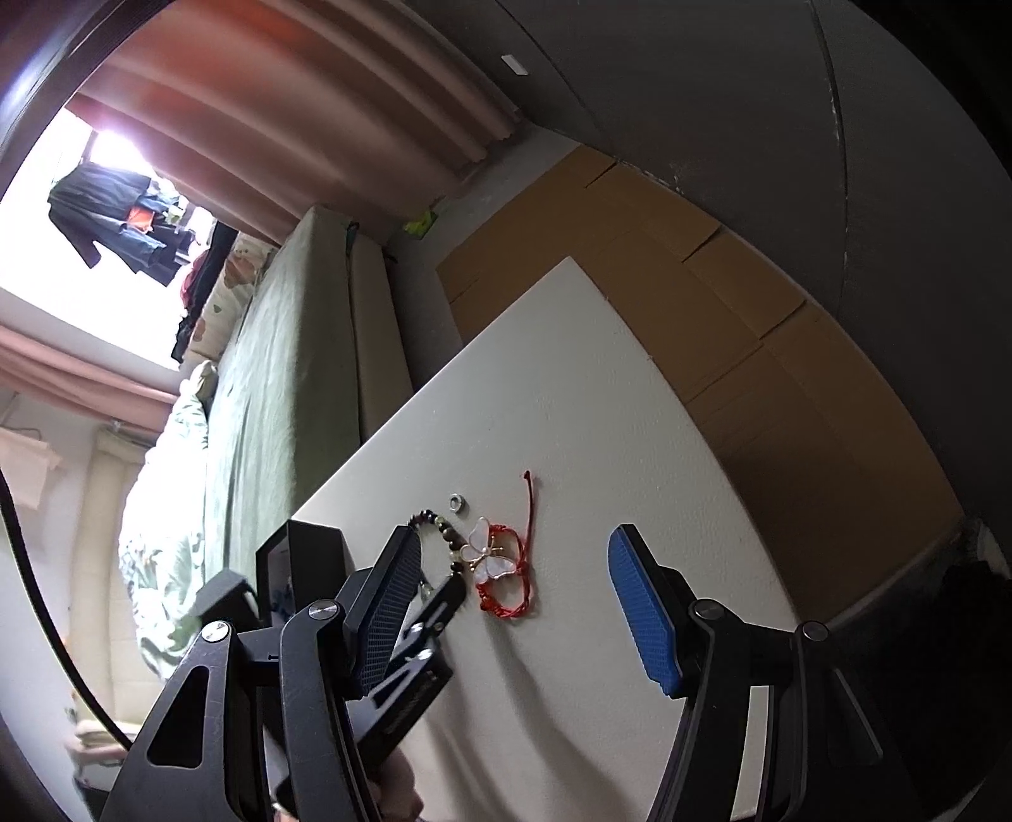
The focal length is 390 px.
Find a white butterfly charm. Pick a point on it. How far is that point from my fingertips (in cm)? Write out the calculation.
Where the fingertips would meet: at (515, 541), depth ≈ 12.9 cm
White butterfly charm: at (486, 560), depth ≈ 22.8 cm
Ahead = object depth − fingertip depth = 22.8 − 12.9 = 9.9 cm
Right of the fingertips ≈ -1.7 cm
Down from the fingertips ≈ 4.0 cm
Distance = √(ahead² + right² + down²) = √(9.9² + (-1.7)² + 4.0²) = 10.8 cm
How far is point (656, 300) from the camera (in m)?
0.698
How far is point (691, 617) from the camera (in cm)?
7.2
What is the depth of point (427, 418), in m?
0.309
